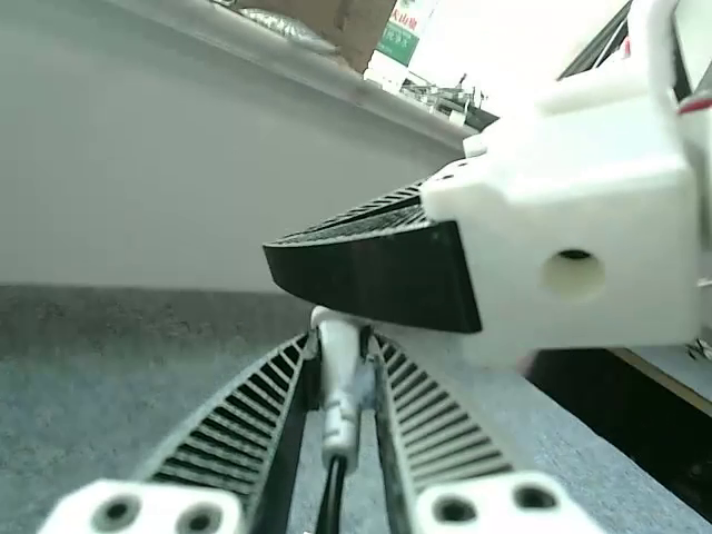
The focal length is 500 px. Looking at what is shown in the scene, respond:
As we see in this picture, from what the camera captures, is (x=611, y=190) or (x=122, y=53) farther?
(x=122, y=53)

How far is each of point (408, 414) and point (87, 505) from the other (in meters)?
0.054

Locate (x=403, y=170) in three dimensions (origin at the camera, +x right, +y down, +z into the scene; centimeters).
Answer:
(5.7, -11.6, 60.2)

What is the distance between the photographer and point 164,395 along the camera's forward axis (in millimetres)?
384

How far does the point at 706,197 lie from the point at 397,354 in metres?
0.069

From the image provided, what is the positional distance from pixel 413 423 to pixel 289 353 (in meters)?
0.043

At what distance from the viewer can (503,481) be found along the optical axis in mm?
76

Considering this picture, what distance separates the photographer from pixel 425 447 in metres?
0.086

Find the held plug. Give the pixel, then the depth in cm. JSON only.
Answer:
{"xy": [336, 406], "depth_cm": 11.8}

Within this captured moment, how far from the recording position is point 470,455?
0.084m

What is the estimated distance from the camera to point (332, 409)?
118mm

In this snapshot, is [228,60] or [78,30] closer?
[78,30]

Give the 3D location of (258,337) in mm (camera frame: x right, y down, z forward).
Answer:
(-101, 73, 522)

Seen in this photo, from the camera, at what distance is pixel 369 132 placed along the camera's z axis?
1.801 ft

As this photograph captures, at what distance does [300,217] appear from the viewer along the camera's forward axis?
0.557 meters

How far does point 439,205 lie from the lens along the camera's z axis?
107 mm

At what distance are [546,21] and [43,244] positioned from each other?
1073mm
